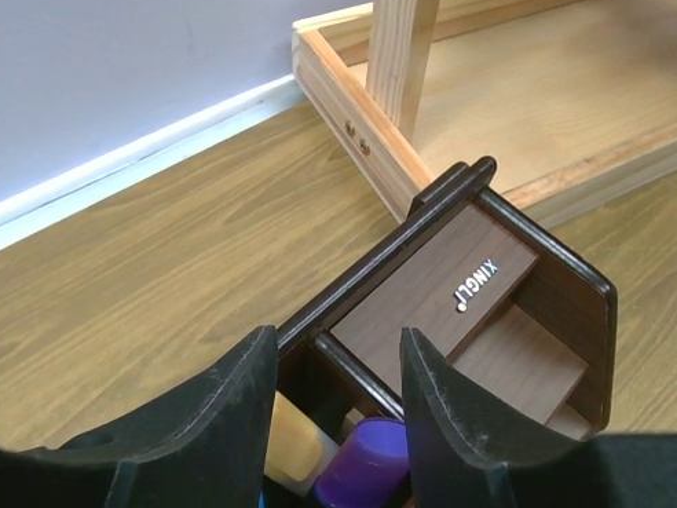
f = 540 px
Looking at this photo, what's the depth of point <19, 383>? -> 32 centimeters
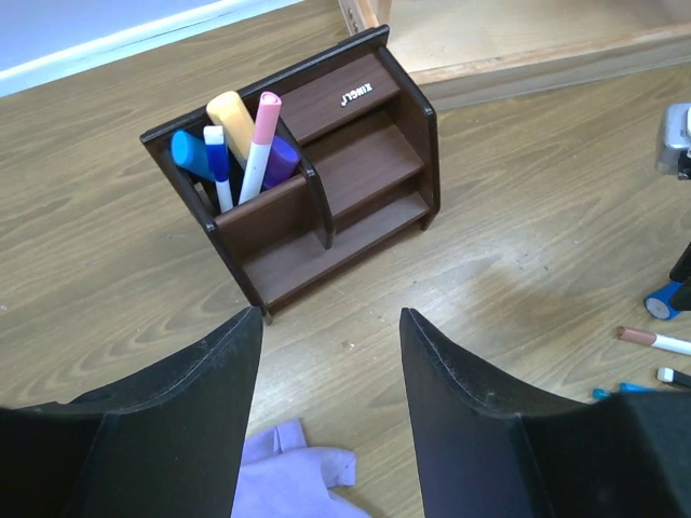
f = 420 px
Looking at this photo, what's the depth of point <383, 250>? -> 42 centimeters
